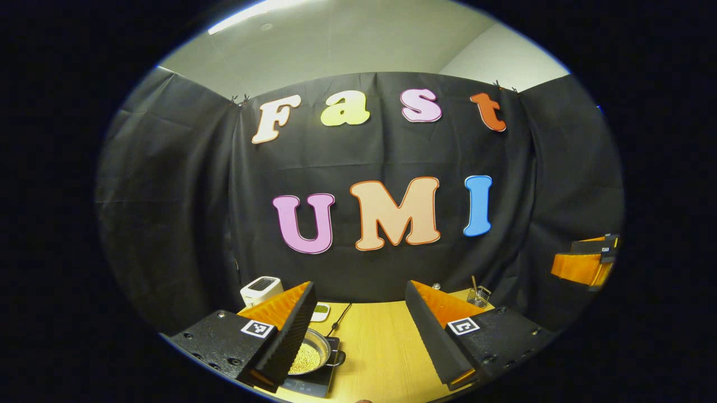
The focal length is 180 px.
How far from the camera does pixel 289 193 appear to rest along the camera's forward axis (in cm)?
74.8

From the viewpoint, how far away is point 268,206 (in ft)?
2.500

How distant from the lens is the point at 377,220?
687 millimetres

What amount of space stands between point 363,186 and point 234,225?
0.702 meters

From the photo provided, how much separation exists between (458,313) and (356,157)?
698mm

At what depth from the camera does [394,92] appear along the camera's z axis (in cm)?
68.5

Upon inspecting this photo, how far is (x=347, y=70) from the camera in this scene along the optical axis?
771mm

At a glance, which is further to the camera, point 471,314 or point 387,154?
point 387,154

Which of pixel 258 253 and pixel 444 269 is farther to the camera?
pixel 258 253

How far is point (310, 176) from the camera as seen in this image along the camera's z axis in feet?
2.407

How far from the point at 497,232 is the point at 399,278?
1.698 feet

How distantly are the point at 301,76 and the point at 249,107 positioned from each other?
386 millimetres

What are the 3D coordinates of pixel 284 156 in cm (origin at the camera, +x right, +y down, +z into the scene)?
(-34.1, -25.2, 75.5)

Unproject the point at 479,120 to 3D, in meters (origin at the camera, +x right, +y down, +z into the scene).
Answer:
(0.598, -0.474, 0.644)

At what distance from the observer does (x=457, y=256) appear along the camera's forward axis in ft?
2.218

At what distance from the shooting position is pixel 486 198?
2.118 ft

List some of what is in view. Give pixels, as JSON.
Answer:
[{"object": "wooden table", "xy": [381, 353]}, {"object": "black induction cooktop", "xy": [313, 381]}, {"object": "pot", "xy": [310, 355]}]

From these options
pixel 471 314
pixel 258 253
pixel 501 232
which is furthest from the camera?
pixel 258 253
